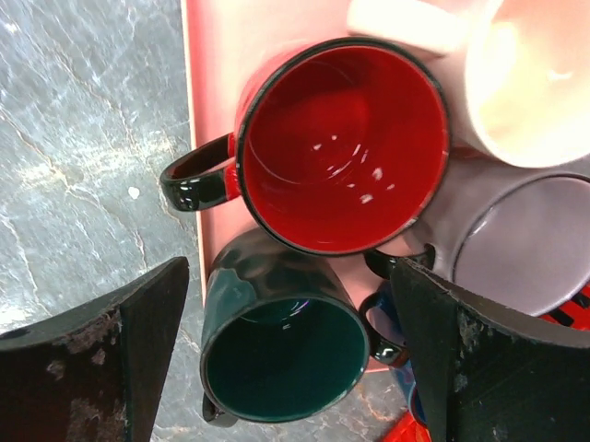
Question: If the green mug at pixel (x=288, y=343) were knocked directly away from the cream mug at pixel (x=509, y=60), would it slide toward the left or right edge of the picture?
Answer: left

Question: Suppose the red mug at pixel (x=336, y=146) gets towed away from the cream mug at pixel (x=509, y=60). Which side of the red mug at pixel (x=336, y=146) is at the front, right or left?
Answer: left

